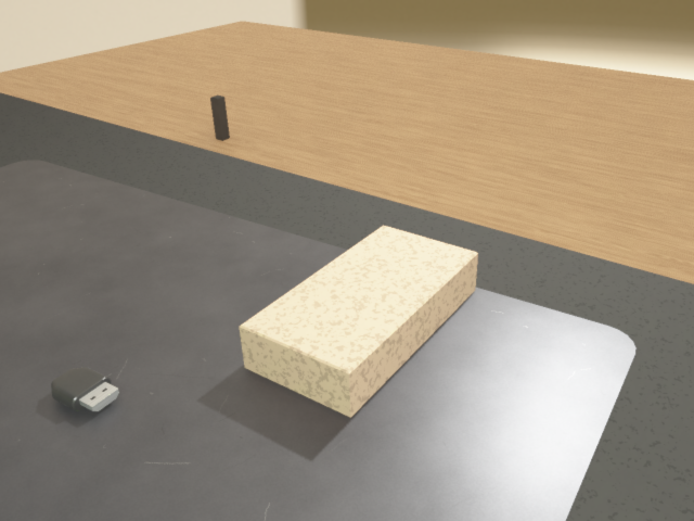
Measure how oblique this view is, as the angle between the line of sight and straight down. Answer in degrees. 60
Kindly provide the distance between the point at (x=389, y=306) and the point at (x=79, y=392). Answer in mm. 144
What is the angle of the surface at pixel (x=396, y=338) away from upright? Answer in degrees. 1
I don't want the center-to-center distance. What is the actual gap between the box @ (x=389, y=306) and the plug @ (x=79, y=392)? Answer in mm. 56
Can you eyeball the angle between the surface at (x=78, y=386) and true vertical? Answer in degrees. 89
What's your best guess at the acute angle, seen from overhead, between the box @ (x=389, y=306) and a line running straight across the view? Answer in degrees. 54
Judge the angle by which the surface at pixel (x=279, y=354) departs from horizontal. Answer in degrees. 90
